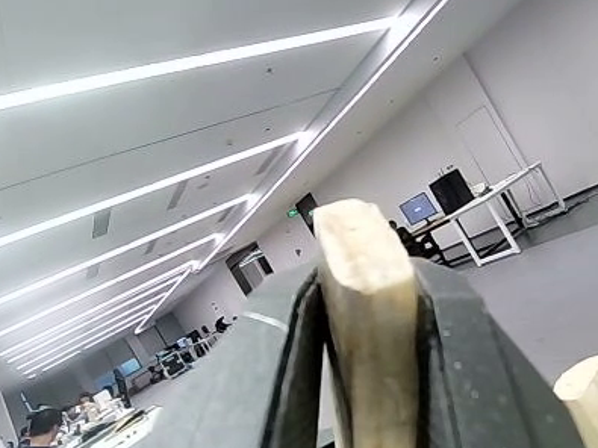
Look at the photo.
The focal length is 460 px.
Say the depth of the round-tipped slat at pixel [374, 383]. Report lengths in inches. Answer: 3.1 in
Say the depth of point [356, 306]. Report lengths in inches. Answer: 2.9 in
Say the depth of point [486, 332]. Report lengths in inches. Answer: 2.5 in
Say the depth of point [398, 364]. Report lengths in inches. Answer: 3.0 in
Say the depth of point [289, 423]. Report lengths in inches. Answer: 2.4 in
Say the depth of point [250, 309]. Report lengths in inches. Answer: 2.9 in
